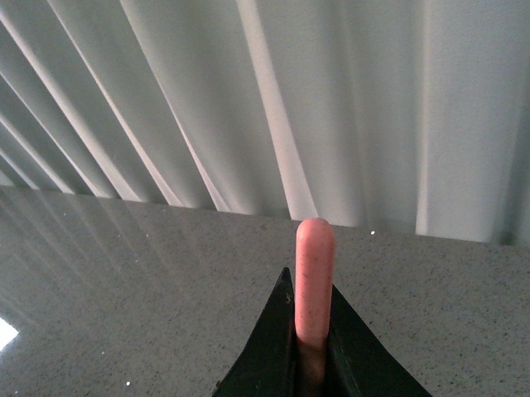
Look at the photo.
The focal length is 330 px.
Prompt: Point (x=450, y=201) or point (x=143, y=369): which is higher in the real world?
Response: Point (x=450, y=201).

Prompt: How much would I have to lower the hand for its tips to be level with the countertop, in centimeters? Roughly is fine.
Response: Approx. 27 centimetres.

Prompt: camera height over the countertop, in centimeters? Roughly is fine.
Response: Approx. 34 centimetres.

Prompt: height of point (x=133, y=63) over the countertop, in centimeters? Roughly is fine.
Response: Approx. 28 centimetres.

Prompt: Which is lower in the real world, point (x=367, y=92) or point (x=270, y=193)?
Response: Point (x=270, y=193).

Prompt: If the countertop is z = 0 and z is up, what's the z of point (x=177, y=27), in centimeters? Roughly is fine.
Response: Approx. 31 centimetres.

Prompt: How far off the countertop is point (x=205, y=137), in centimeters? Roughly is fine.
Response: Approx. 16 centimetres.

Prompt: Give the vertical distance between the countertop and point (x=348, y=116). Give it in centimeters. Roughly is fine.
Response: Approx. 16 centimetres.

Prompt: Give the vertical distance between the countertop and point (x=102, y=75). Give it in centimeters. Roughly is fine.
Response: Approx. 28 centimetres.

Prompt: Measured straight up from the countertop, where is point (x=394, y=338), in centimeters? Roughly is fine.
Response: Approx. 0 centimetres.

